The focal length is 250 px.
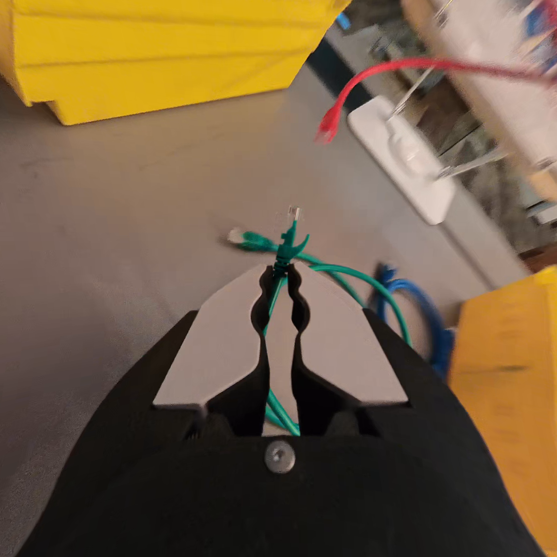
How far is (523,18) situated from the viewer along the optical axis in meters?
0.244

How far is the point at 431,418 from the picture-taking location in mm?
59

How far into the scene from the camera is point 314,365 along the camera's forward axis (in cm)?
7.3

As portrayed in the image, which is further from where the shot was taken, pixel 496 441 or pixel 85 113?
pixel 496 441

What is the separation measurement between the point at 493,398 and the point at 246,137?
36.5 cm

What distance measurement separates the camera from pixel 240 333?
8.5 centimetres

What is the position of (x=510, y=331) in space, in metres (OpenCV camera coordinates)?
(0.258, 0.059, 0.274)

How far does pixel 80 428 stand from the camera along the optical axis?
14.1 centimetres

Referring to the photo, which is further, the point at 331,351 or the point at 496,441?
the point at 496,441

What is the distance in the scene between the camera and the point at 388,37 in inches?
115.86

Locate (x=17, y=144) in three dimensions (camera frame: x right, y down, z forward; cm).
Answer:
(-17.4, -9.0, 17.4)

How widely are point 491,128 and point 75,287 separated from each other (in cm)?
43.7

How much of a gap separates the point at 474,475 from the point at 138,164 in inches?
10.11

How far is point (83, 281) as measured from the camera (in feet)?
0.541

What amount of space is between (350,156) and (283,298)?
0.819ft

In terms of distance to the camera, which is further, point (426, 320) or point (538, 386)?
point (426, 320)

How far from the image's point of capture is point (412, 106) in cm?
251.0

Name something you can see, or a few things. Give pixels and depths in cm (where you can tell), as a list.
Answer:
- blue cord (416, 309)
- clear plug (293, 213)
- green ethernet cord (284, 252)
- grey table (130, 208): 19.4 cm
